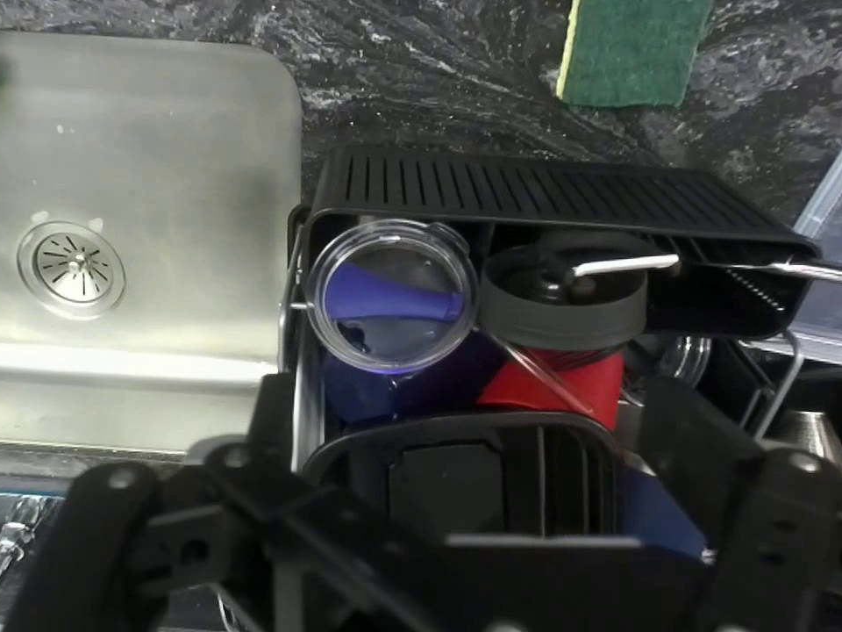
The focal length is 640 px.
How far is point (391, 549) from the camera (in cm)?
8.5
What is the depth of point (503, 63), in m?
0.43
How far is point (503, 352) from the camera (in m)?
0.33
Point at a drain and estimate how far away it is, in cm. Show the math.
Location: (69, 266)
Edges: (32, 230), (109, 307)
Apparent span = √((109 - 32)² + (307 - 230)²) = 109 px
True span ≈ 11.2 cm
Depth = focal length × true span / apparent span = 640 × 11.2 / 109 = 65.8 cm
